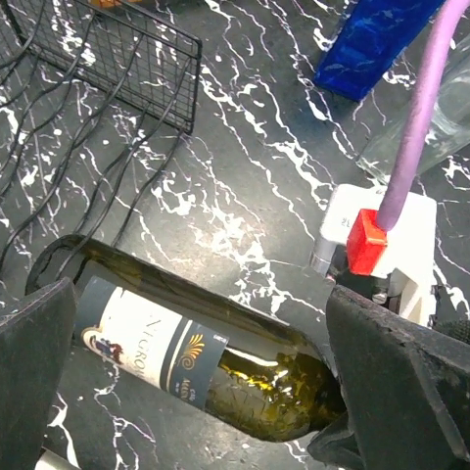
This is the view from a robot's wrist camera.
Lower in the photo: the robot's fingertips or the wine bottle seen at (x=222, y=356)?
The wine bottle seen at (x=222, y=356).
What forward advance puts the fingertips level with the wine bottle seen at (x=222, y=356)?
2.8 centimeters.
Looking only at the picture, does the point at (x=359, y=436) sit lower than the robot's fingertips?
Yes.
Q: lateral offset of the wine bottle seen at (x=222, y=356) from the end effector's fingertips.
1.3 centimeters right.
